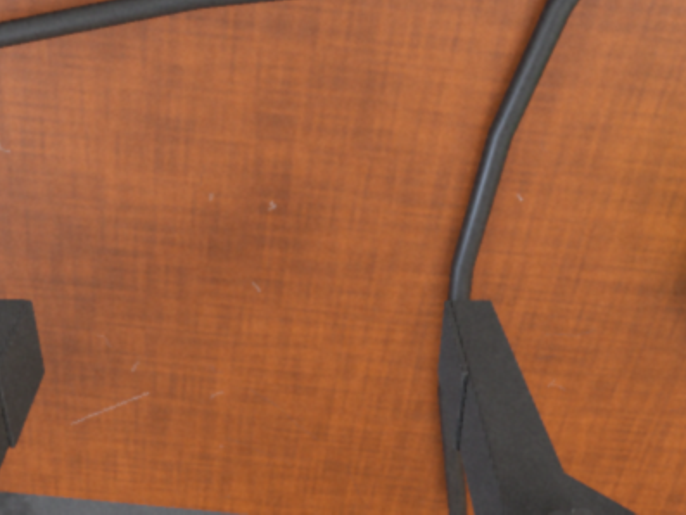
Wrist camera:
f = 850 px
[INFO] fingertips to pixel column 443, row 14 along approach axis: 91 mm
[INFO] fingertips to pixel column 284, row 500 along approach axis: 90 mm
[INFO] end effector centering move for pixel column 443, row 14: right by 43 mm, then up by 25 mm
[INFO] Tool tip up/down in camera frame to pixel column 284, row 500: down
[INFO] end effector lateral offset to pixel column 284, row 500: right by 6 mm
